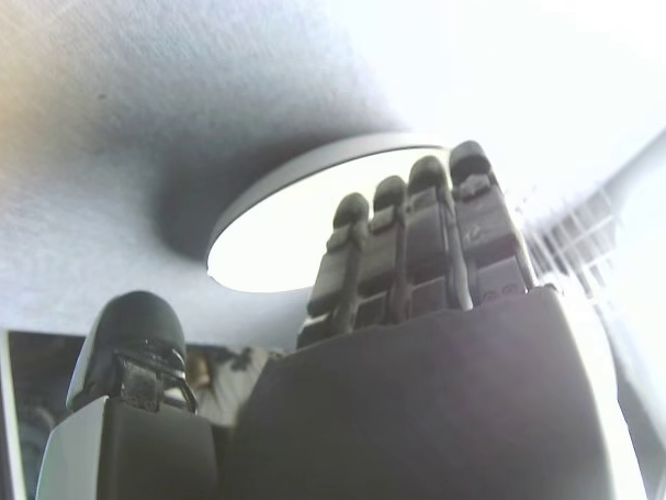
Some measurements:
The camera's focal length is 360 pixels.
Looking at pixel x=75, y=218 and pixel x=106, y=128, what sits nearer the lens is pixel x=106, y=128.
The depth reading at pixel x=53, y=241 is 201 millimeters.
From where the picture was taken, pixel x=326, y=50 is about 153 millimeters away.
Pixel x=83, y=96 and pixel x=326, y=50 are 92 millimeters apart.
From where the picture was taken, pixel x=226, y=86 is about 152 millimeters away.
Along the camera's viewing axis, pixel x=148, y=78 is 138 millimeters out.
